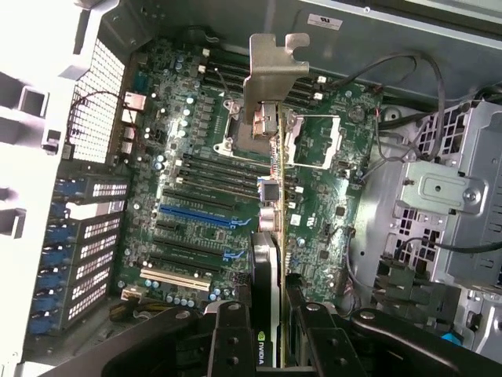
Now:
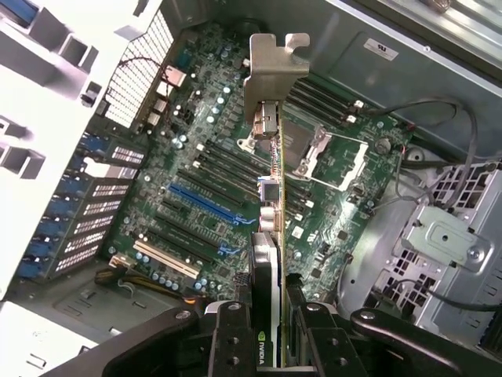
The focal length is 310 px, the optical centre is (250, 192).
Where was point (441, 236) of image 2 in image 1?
[433, 188]
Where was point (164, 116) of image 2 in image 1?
[136, 142]
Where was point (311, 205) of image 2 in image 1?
[301, 190]
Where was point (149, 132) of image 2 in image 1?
[126, 161]
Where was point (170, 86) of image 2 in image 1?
[133, 112]
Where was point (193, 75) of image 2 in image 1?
[153, 95]
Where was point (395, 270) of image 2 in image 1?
[401, 231]
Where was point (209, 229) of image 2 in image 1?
[209, 239]
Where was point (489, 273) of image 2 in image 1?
[490, 211]
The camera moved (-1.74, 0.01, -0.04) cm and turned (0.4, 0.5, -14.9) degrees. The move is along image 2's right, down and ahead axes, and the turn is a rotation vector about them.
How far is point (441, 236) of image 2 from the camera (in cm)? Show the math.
Match in image 1: (433, 188)
Lens distortion: small
Without the rotation = (433, 188) rotated by (-0.4, -0.5, 14.9) degrees = (424, 237)
Shift in x = 424 - 441 = -17 px
Pixels from centre = 424 - 250 = 174 px
Depth = (focal length * move right - pixels from centre * move ahead) / shift = (310 * (-1.74) - 174 * (-0.04)) / (-17) = (-539.4 - (-6.96)) / (-17) = -532.44 / (-17) = 31.3 cm
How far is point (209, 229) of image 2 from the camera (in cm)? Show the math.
Match in image 1: (209, 239)
Lens distortion: small
Without the rotation = (209, 239) rotated by (-0.4, -0.5, 14.9) degrees = (195, 229)
Shift in x = 195 - 209 = -14 px
Pixels from centre = 195 - 250 = -55 px
Depth = (focal length * move right - pixels from centre * move ahead) / shift = (310 * (-1.74) - (-55) * (-0.04)) / (-14) = (-539.4 - 2.2) / (-14) = -541.6 / (-14) = 38.7 cm
